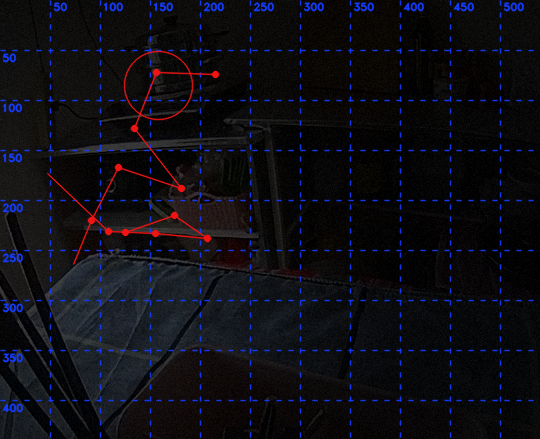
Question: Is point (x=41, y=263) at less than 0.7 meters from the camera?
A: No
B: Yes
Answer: A

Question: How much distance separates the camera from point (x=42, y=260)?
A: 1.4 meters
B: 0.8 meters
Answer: A

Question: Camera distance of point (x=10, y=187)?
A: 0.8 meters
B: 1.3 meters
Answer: B

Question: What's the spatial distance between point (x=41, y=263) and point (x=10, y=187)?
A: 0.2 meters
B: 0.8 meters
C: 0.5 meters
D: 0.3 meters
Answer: D

